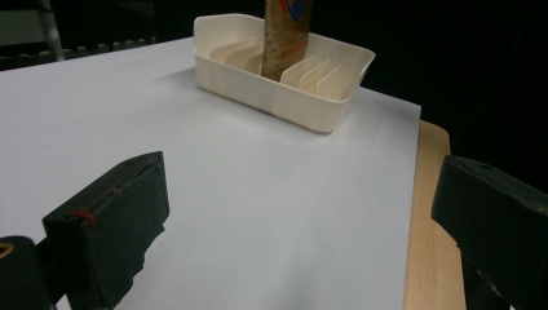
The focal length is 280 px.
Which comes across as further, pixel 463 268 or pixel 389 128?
pixel 389 128

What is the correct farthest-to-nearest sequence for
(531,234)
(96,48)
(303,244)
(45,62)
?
1. (96,48)
2. (45,62)
3. (303,244)
4. (531,234)

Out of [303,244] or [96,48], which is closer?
[303,244]

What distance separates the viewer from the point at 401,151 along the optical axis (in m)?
0.370

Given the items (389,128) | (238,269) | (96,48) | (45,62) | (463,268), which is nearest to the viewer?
(238,269)

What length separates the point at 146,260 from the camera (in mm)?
181

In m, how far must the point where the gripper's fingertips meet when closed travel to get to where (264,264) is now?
0.108

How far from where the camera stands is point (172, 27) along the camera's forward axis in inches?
54.77

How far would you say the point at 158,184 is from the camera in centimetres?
8.0

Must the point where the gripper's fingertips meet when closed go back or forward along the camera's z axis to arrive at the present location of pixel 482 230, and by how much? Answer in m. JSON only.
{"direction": "back", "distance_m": 0.041}

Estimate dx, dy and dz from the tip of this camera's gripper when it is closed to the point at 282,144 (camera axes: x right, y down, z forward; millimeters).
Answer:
(0, -21, 216)

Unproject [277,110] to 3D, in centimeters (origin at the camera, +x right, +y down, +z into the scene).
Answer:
(0.4, -5.9, 36.7)

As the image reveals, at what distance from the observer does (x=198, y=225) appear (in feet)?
0.694

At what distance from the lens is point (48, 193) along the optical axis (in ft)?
0.688

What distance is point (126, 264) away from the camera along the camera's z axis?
68 millimetres

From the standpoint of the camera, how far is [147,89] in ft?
1.250

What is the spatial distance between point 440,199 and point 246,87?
1.020 feet

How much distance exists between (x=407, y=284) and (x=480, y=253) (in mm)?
170

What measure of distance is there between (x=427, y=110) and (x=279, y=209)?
52.2 centimetres

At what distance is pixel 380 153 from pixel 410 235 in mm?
124

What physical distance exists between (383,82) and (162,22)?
124.1 cm

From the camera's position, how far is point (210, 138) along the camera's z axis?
1.016ft

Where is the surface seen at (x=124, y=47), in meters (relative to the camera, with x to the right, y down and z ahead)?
(-1.227, -0.890, 2.289)

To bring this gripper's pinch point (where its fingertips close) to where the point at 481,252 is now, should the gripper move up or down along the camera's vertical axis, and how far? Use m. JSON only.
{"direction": "down", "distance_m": 0.018}

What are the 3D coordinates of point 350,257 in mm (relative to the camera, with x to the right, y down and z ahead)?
(59, 78, 214)

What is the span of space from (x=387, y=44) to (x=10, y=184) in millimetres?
643

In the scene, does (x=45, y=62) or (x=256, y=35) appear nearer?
(x=256, y=35)
